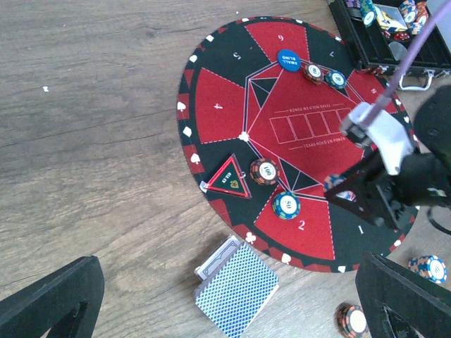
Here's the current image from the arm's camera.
the blue chip at (289, 60) width across - 1.9in
camera-to-triangular marker at (227, 181) distance - 15.3in
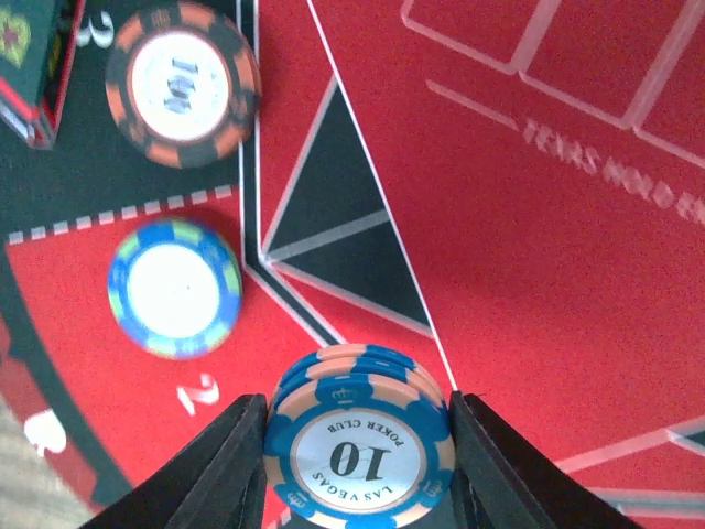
camera-to-blue chip at (174, 283) distance - 4.9in
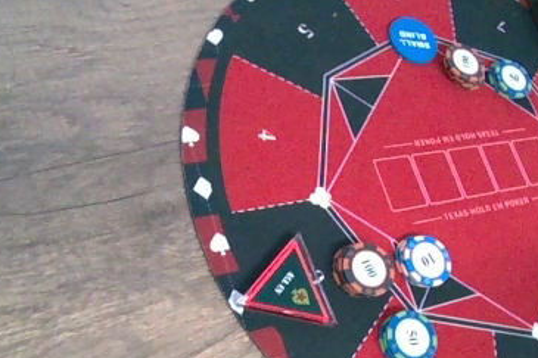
camera-to-triangular marker at (288, 290) distance - 15.5in
